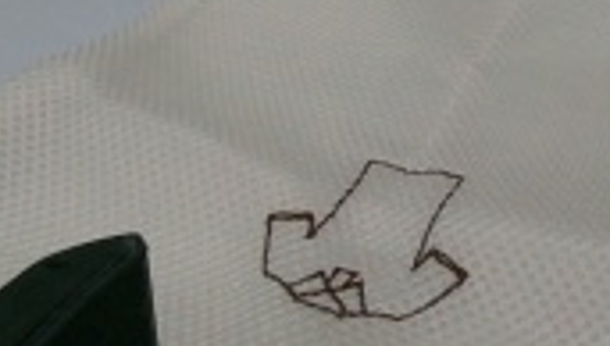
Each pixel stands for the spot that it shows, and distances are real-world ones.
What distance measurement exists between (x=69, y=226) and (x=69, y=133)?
0.04 meters

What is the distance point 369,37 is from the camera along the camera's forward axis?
0.31 m

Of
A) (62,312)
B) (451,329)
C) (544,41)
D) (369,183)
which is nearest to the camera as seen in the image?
(62,312)

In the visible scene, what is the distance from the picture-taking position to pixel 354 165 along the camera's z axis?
25.4 cm

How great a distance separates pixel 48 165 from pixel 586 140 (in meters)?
0.18

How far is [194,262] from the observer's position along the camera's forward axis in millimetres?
231

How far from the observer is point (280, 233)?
23.4 cm

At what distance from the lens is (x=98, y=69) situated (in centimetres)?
31.2

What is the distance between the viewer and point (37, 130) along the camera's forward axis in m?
0.28

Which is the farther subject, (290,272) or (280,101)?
(280,101)

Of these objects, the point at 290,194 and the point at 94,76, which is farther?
the point at 94,76

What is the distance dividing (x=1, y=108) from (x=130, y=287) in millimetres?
219

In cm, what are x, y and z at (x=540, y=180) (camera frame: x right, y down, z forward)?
(7.4, 0.2, 23.8)

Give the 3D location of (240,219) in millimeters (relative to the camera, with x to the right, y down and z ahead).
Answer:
(-18, 14, 241)

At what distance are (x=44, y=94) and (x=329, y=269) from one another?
0.14m

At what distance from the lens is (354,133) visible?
0.878 ft

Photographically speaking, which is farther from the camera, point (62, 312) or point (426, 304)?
point (426, 304)

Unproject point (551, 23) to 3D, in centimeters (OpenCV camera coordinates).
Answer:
(9.9, -6.0, 30.6)

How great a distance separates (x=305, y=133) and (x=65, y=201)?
7.9 cm

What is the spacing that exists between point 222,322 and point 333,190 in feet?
0.19

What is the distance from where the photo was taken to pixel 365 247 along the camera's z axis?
22.5 centimetres

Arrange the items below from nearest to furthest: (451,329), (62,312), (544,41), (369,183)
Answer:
(62,312)
(451,329)
(369,183)
(544,41)

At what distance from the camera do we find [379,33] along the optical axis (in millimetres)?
316
